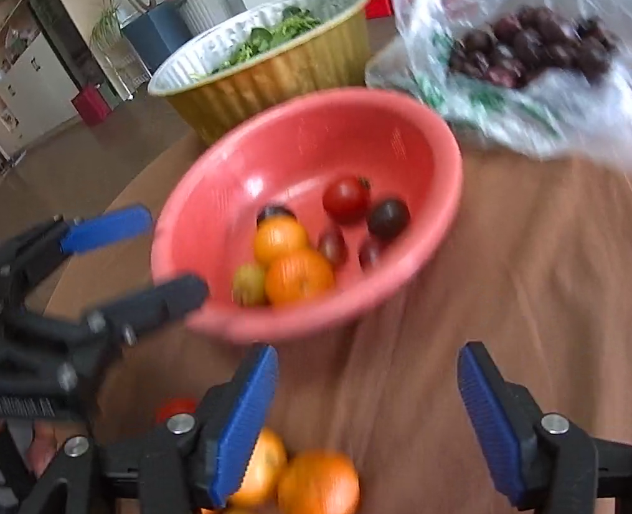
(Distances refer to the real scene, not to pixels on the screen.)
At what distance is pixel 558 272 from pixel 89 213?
1842 millimetres

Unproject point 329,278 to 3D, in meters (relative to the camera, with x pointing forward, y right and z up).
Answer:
(0.195, 0.007, -0.011)

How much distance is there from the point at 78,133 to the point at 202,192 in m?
3.172

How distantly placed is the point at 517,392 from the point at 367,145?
19.9 cm

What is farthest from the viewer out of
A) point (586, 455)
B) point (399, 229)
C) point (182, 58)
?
point (182, 58)

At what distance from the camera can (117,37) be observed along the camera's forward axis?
2.003 meters

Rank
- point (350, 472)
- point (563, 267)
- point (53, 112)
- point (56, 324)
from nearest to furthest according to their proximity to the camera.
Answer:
point (56, 324) < point (350, 472) < point (563, 267) < point (53, 112)

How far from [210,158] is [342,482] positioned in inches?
8.75

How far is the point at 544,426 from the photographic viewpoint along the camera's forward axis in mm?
64

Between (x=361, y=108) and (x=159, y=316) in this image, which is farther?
(x=361, y=108)

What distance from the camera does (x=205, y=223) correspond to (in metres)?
0.246

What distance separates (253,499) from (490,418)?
4.75 inches

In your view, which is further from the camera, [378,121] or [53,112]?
[53,112]

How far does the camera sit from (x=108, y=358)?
116mm

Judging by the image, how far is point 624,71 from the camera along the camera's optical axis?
0.554ft

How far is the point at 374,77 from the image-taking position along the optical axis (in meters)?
0.286

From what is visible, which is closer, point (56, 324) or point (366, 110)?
point (56, 324)

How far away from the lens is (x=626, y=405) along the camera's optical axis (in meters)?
0.116

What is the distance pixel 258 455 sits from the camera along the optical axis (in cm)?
14.6

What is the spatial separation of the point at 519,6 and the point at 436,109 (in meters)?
0.151

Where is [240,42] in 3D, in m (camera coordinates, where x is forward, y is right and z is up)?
(0.408, -0.100, 0.260)

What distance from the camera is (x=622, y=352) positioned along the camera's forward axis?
13.0cm

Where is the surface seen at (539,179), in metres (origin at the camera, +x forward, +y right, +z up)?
(0.207, 0.139, 0.049)
